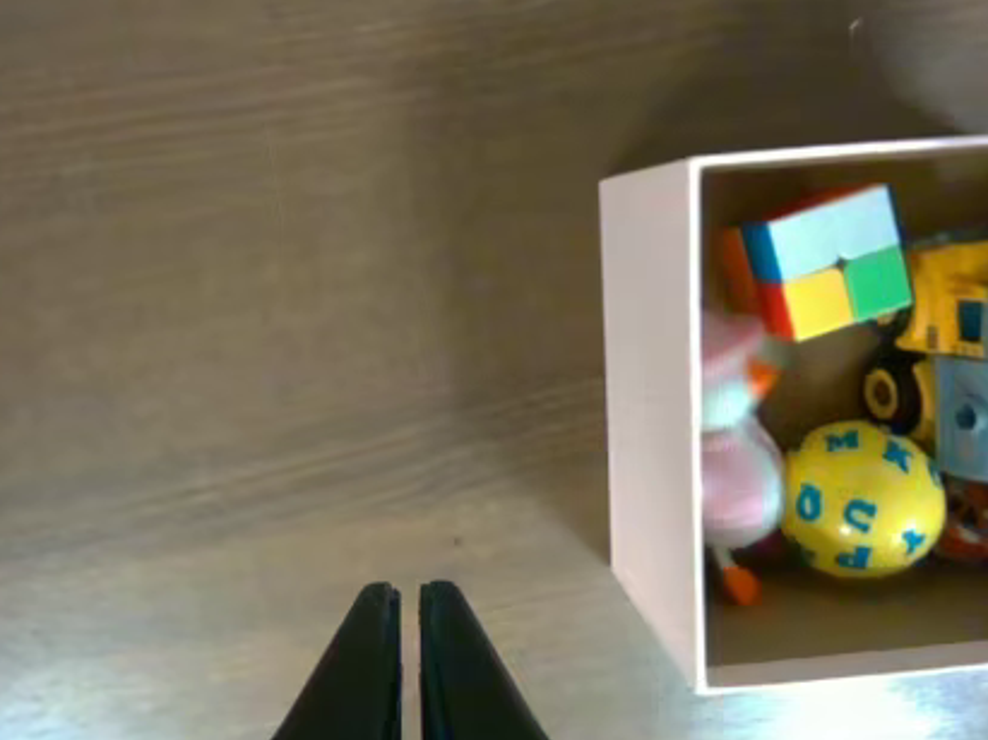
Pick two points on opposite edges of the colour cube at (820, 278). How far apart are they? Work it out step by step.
True size ≈ 5.0 cm
Edge pixels: (799, 206), (836, 328)
Apparent size = √((836 - 799)² + (328 - 206)²) = 127 px
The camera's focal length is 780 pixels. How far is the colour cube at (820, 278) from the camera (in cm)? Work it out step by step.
Distance = focal length × true size / apparent size = 780 × 5.0 / 127 = 30.7 cm
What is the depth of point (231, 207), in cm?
34.1
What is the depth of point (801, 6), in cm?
33.8
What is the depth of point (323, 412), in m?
0.36
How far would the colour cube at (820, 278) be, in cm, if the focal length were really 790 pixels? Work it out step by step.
Distance = focal length × true size / apparent size = 790 × 5.0 / 127 = 31.1 cm
